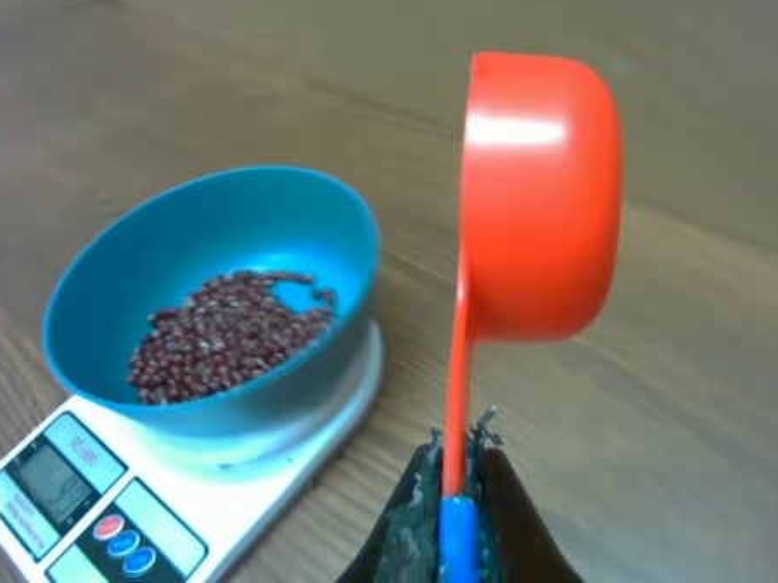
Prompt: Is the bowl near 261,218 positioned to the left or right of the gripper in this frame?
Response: left

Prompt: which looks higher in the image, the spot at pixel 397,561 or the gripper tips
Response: the gripper tips

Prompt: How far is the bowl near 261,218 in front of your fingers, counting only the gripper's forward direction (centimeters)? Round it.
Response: 27 centimeters

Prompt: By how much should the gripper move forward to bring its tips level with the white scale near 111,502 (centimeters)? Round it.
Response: 14 centimeters

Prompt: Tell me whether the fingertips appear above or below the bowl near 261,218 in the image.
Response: below

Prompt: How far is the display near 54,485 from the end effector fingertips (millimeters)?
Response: 321 millimeters

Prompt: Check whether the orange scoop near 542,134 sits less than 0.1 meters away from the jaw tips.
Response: yes

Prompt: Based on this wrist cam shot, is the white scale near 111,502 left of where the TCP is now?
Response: yes

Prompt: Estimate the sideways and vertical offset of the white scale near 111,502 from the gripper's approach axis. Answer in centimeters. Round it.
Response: left: 19 centimeters, then down: 16 centimeters

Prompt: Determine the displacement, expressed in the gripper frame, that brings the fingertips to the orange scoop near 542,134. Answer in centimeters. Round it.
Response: right: 1 centimeter, then up: 5 centimeters, then forward: 2 centimeters

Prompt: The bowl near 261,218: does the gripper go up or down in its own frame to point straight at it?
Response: down

